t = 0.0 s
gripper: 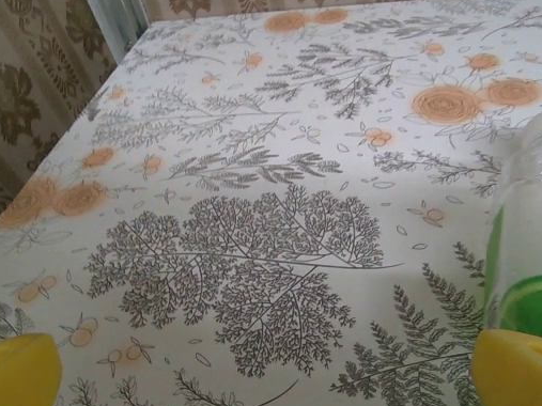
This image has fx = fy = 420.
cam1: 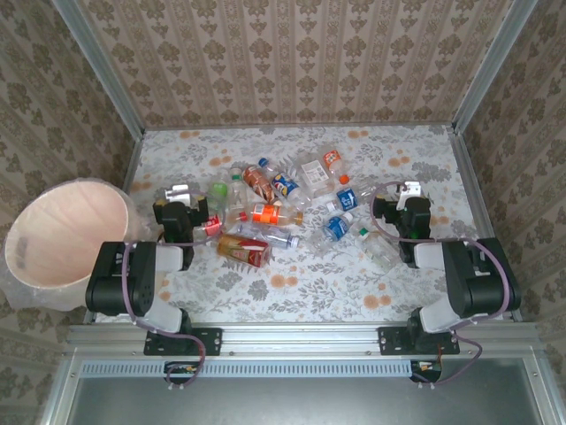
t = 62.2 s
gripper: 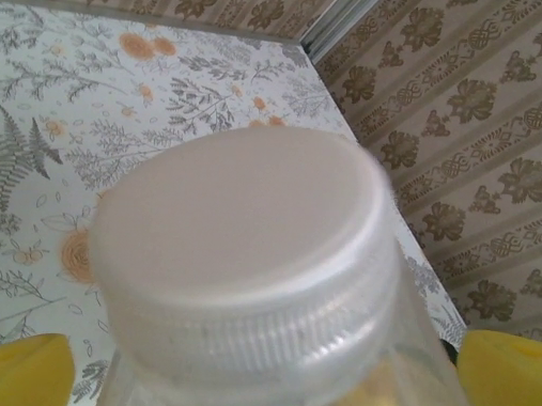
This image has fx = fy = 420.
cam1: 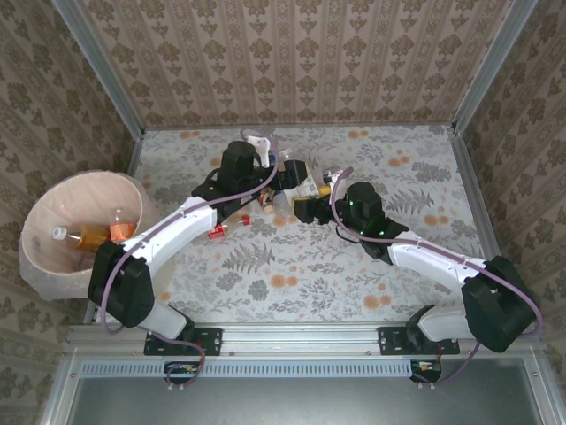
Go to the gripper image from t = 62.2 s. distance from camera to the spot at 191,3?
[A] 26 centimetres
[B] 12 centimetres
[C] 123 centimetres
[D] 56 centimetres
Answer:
[D]
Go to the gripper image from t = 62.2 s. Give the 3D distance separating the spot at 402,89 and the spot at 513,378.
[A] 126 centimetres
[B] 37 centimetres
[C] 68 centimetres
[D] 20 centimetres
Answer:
[C]
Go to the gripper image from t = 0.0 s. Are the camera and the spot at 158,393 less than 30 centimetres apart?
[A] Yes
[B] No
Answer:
[A]
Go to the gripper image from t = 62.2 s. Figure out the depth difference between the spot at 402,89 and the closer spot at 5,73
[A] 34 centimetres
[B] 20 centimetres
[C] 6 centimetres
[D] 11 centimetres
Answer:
[A]
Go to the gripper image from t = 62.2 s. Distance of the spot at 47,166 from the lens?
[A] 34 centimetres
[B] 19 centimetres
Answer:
[A]
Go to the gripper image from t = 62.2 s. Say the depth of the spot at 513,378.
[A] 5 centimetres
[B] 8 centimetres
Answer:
[B]
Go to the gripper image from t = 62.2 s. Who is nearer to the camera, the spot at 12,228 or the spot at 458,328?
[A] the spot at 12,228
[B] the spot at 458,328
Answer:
[A]
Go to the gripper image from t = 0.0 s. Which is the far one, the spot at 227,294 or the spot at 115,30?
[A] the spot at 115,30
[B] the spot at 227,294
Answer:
[A]
